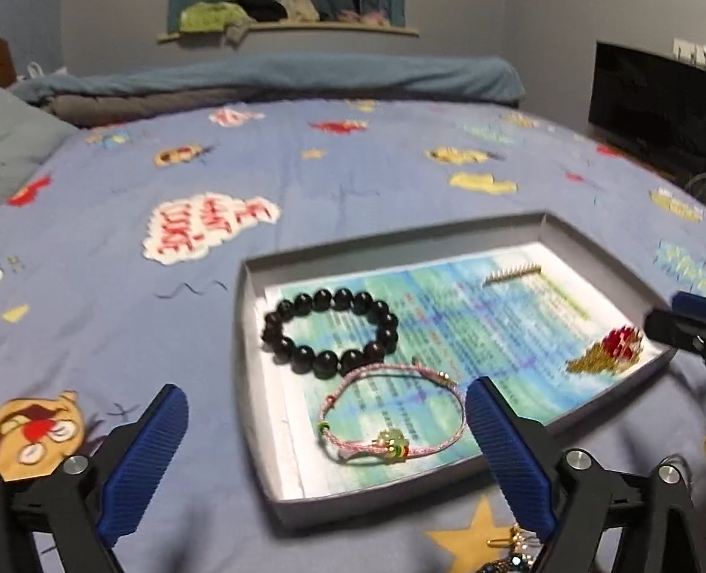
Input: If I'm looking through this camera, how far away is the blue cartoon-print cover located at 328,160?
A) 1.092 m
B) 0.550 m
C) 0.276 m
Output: B) 0.550 m
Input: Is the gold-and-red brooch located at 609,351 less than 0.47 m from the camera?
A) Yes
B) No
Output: A) Yes
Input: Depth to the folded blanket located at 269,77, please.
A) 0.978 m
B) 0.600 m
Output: A) 0.978 m
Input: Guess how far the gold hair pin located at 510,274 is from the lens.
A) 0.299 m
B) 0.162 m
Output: A) 0.299 m
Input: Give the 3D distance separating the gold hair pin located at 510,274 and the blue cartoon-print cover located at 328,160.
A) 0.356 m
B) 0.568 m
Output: A) 0.356 m
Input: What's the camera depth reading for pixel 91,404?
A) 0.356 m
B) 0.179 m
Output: B) 0.179 m
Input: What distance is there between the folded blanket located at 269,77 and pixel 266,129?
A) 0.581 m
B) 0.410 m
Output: B) 0.410 m
